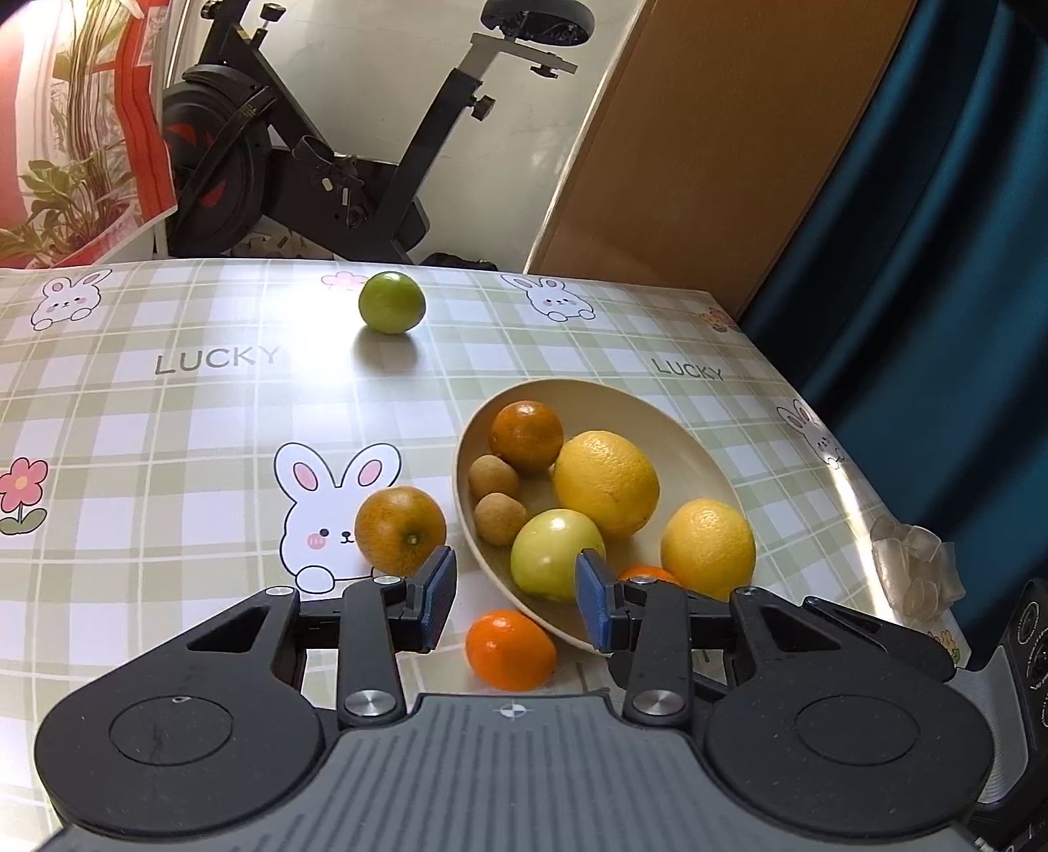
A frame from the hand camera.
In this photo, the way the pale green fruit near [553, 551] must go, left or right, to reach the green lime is left.
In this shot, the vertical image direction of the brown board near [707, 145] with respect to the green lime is up.
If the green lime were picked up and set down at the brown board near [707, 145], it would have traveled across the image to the right.
